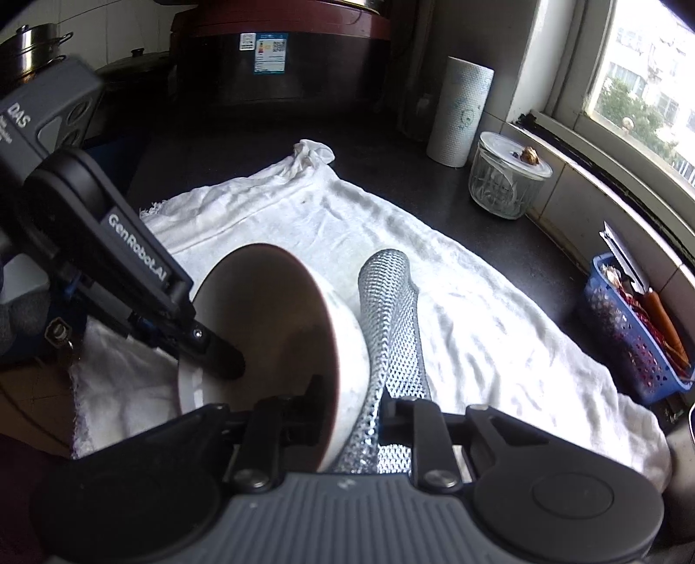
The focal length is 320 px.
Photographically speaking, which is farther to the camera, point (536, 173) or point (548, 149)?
point (548, 149)

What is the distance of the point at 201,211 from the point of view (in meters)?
0.286

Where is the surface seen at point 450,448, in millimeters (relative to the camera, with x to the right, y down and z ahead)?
(24, 33, 66)

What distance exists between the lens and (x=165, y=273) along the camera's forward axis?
0.110 m

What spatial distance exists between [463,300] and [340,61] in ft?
1.388

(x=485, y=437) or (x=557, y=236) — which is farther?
(x=557, y=236)

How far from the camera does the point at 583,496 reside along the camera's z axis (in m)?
0.042

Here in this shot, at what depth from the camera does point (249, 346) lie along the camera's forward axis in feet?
0.520

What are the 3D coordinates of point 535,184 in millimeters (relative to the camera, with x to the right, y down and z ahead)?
(231, -149, 329)

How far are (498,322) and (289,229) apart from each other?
205 mm

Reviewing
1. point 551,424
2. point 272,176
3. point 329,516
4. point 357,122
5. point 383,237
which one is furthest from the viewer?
point 357,122

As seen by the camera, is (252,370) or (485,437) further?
(252,370)

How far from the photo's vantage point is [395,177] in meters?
0.409

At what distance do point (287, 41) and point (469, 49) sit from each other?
0.969 ft

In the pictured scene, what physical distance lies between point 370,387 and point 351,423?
0.018 m

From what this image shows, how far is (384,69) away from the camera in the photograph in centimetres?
45.9

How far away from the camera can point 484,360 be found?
0.223 metres

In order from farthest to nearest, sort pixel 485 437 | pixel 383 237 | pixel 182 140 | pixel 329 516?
pixel 182 140 → pixel 383 237 → pixel 485 437 → pixel 329 516

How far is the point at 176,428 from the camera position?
7.0 cm

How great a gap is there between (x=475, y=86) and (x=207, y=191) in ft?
1.301

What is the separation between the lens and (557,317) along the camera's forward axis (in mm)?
270

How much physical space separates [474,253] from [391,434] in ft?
0.885

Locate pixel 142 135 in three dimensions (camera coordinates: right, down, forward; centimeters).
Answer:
(-41.4, -34.6, 49.2)
